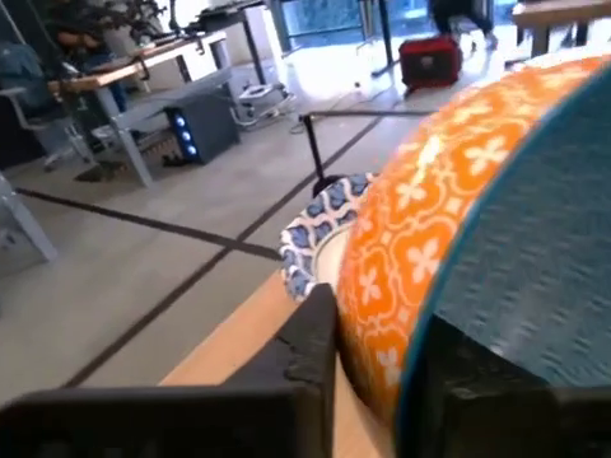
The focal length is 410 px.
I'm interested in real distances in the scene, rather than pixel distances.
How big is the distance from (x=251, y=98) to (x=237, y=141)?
48.5 cm

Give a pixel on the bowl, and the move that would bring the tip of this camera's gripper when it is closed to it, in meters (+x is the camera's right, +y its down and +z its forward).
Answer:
[457, 191], offset (0.012, -0.027, -0.038)

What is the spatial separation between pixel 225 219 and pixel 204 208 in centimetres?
26.9

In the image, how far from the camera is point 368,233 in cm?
8.6

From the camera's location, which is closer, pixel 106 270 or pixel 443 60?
pixel 106 270

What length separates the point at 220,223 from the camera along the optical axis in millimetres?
2459

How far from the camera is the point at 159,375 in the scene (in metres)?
1.580

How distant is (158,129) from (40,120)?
3.897 feet

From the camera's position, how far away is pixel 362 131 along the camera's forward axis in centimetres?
308.4

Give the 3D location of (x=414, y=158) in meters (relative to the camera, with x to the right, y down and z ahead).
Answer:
(0.023, -0.015, 0.086)

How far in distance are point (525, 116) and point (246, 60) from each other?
180.14 inches

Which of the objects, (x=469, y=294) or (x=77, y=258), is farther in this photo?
(x=77, y=258)

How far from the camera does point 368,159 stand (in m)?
2.685

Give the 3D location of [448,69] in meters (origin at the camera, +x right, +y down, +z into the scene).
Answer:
(1.111, -1.238, 3.151)

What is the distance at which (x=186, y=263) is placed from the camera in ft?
7.153

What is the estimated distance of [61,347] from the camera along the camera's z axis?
1864 millimetres

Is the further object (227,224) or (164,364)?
(227,224)

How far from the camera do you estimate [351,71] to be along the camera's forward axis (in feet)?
13.809
